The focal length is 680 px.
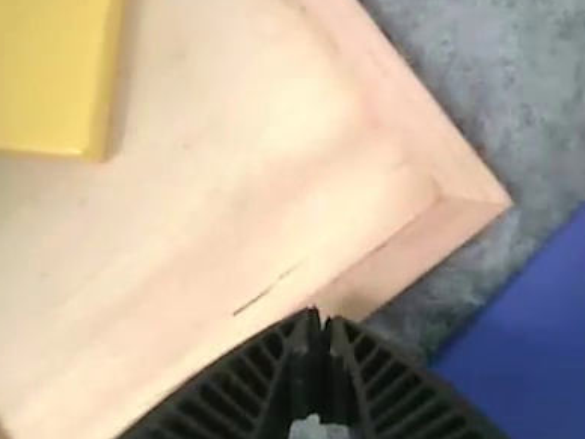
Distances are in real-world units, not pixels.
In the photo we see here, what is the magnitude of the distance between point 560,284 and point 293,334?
5.8 centimetres

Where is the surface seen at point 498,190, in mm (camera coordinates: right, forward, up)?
(42, 137, 6)

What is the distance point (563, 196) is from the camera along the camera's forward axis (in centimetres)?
14.1

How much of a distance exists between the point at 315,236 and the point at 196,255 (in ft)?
0.084

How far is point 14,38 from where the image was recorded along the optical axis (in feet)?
0.490

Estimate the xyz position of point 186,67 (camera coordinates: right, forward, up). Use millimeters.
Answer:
(-23, 150, 33)

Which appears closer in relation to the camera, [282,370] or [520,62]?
[282,370]

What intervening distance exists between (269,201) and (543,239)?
0.058 metres

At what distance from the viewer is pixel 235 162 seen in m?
0.147

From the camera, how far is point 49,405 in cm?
14.8

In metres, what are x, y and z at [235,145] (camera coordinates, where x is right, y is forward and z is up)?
(-0.012, 0.147, 0.016)

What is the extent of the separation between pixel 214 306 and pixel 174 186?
0.027 metres

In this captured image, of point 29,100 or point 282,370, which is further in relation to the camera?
point 29,100

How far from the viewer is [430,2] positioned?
0.485 feet

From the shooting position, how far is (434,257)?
13.6cm

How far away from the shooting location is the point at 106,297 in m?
0.148

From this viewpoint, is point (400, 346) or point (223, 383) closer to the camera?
point (223, 383)

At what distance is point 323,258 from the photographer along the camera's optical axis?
143 millimetres

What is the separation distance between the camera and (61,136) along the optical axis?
0.146 meters

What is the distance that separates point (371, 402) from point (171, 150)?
74 mm

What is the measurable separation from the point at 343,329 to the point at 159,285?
0.048m
